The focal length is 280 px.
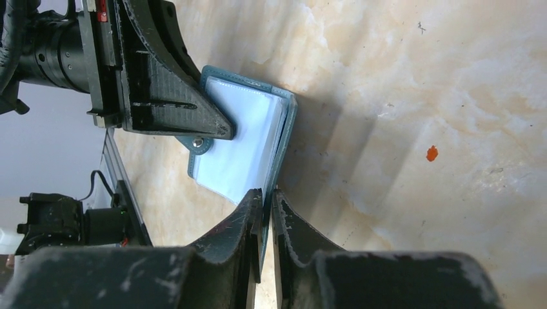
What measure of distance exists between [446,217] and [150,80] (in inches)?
8.32

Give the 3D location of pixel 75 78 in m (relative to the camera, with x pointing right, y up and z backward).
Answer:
(-0.157, 0.062, -0.218)

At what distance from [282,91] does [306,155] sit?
4.7cm

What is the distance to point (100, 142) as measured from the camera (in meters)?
0.70

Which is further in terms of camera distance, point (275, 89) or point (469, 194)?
point (275, 89)

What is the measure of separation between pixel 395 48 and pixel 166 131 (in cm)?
17.0

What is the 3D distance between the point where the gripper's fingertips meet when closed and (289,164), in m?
0.06

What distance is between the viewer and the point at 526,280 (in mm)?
106

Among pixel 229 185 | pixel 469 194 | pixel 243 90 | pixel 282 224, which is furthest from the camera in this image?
pixel 229 185

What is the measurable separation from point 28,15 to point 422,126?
0.28 m

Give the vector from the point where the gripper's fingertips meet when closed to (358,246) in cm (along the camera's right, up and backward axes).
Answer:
(5.3, -3.1, -1.1)

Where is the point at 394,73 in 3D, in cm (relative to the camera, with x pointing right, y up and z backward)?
(6.5, 4.5, -14.9)

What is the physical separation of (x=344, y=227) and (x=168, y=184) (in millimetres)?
286

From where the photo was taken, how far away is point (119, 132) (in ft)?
1.98

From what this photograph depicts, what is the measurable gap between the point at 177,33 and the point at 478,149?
0.23 metres

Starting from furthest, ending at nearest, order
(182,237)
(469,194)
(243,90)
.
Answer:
1. (182,237)
2. (243,90)
3. (469,194)

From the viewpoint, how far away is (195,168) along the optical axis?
0.25 m

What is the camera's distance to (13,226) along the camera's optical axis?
1.212ft

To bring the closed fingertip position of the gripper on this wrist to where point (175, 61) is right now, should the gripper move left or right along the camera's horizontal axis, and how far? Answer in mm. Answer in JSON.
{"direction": "left", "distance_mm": 71}

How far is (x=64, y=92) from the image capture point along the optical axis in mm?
602

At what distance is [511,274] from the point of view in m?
0.11

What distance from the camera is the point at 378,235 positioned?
151mm

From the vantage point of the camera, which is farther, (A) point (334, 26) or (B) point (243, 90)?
(B) point (243, 90)

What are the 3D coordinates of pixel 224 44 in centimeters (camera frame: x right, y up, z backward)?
(-5.0, 11.5, -28.4)

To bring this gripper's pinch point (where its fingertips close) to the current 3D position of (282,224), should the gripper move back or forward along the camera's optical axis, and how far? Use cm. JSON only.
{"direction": "back", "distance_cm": 5.4}

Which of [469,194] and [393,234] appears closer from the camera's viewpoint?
[469,194]

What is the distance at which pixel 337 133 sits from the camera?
0.574ft
